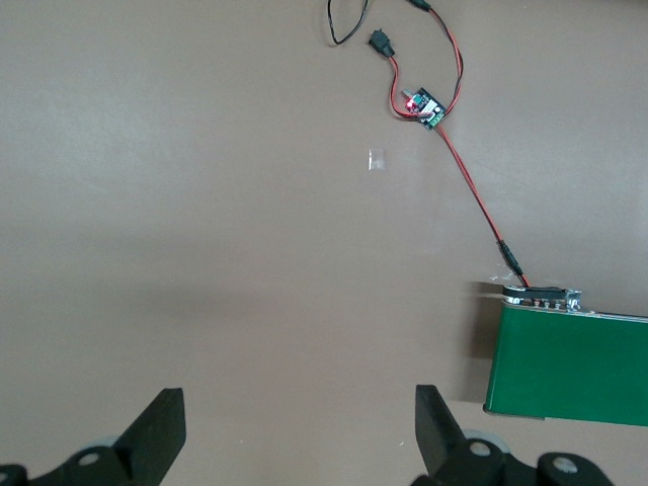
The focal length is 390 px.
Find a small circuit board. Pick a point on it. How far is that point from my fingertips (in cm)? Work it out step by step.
Where the fingertips would meet: pixel (302, 395), depth ~ 16.4 cm
Small circuit board: pixel (421, 101), depth ~ 53.8 cm
Forward = object depth - fingertip depth = 53.8 - 16.4 = 37.4 cm
Right of the fingertips ~ 14.0 cm
Down from the fingertips ~ -26.3 cm
Distance = sqrt(forward**2 + right**2 + down**2) = sqrt(37.4**2 + 14.0**2 + (-26.3)**2) = 47.8 cm
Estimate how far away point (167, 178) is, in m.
0.552
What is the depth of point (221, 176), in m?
0.554
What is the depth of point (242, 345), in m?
0.586
